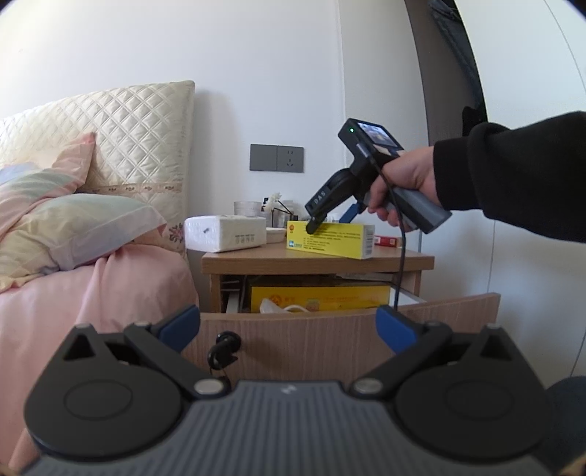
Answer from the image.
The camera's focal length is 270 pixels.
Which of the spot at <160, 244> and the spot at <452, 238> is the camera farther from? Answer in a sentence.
The spot at <452, 238> is further away.
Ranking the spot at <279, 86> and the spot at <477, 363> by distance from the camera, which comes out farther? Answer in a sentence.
The spot at <279, 86> is farther.
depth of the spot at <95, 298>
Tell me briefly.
About 9.5 inches from the camera.
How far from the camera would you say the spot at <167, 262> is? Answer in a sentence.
It's 20.6 inches away.
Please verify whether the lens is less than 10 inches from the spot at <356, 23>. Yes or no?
no
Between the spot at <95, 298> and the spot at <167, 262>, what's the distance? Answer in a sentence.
It's about 11.3 inches.
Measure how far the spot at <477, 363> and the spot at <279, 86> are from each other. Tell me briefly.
Close to 37.5 inches.
